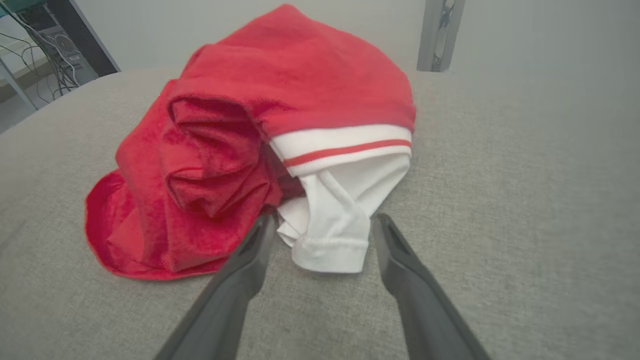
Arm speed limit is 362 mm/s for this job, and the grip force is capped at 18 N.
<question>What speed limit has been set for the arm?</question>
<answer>362 mm/s</answer>
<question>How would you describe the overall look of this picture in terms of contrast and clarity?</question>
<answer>Hazy, washed out and slightly soft</answer>
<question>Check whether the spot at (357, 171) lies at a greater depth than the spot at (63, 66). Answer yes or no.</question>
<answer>No</answer>
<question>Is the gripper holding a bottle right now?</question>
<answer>No, there is no bottle between its fingers.</answer>
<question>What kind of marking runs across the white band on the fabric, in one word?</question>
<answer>Stripe</answer>
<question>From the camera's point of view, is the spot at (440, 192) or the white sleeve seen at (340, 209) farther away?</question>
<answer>The spot at (440, 192)</answer>
